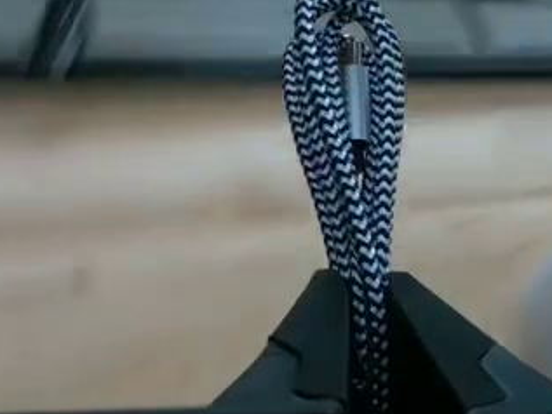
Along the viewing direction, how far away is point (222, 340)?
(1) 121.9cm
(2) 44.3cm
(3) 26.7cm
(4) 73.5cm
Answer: 3
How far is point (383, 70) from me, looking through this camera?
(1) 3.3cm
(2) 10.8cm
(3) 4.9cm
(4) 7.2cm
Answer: 2
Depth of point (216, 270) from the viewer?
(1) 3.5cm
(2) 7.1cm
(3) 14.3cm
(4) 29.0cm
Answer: 4
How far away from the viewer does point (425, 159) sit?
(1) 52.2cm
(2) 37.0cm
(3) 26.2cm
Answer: 2
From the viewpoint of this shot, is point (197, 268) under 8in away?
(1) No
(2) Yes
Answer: 1
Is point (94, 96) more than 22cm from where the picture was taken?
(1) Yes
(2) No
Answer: 1
